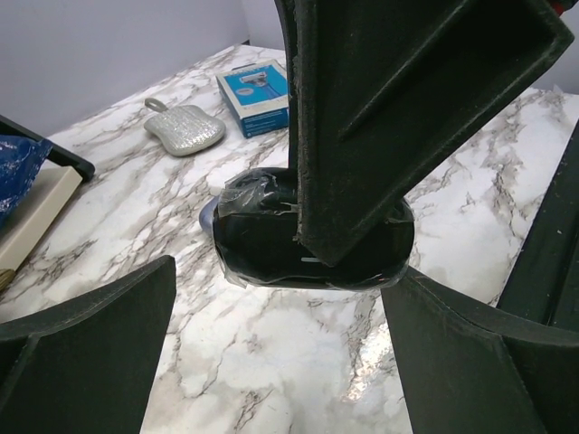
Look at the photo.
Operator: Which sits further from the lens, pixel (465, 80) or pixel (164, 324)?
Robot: pixel (164, 324)
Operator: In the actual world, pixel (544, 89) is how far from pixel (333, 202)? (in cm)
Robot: approx. 61.7 cm
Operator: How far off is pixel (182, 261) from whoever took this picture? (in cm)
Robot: approx. 35.7 cm
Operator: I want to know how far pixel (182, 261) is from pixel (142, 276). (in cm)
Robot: approx. 24.7 cm
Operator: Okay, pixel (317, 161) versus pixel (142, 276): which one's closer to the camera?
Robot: pixel (317, 161)
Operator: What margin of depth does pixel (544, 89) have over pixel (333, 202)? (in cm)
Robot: approx. 44.3 cm
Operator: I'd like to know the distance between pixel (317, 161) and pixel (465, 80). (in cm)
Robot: approx. 4.2 cm
